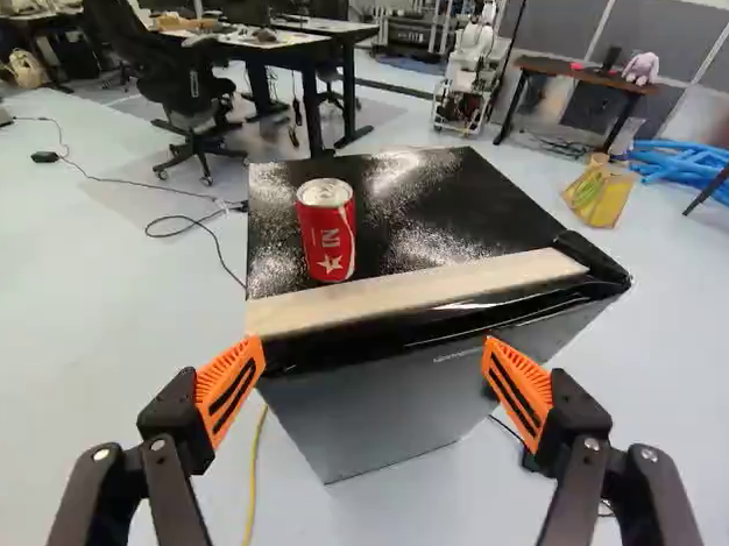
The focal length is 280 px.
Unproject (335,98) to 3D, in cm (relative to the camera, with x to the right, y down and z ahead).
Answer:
(-29.4, -181.8, 298.1)

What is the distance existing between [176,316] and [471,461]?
129.3 cm

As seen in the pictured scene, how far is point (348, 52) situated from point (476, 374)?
251.4cm

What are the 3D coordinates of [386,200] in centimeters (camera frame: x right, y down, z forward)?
(3.6, -11.9, 46.7)

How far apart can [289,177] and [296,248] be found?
0.194 metres

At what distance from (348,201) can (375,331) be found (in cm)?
14.0

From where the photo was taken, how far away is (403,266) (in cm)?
35.9

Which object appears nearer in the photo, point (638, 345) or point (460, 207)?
point (460, 207)

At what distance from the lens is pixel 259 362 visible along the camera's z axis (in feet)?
0.587

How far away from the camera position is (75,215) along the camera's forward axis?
1688mm

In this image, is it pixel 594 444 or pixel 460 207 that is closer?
pixel 594 444

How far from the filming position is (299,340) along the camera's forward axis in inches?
11.38

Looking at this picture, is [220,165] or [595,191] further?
[220,165]

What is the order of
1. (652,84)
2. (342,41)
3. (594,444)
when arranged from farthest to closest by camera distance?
(652,84) → (342,41) → (594,444)

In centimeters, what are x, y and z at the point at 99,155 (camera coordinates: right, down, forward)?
(-208.4, -92.5, 223.1)

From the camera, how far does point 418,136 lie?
2.752 m

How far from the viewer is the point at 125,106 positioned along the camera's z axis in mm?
3000

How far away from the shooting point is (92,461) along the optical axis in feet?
0.314

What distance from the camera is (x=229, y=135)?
2.580 m

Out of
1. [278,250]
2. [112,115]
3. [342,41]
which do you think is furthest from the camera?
[112,115]

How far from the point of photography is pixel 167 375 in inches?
40.87

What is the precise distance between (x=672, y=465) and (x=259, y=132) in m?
3.120

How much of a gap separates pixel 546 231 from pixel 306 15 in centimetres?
255.3
